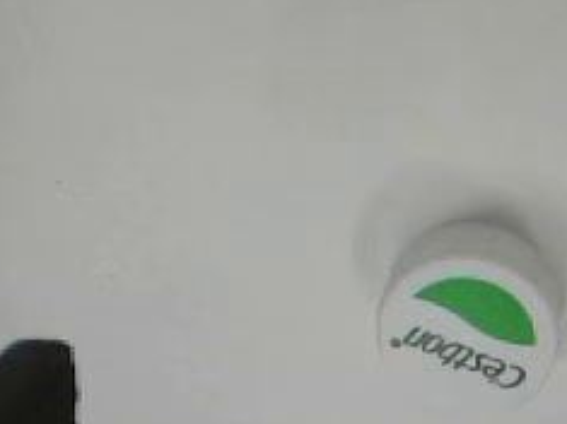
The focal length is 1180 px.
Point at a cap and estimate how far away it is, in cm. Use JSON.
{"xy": [464, 316], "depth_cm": 18.8}
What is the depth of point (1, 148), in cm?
20.2
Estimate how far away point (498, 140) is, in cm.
18.2
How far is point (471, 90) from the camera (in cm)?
18.0
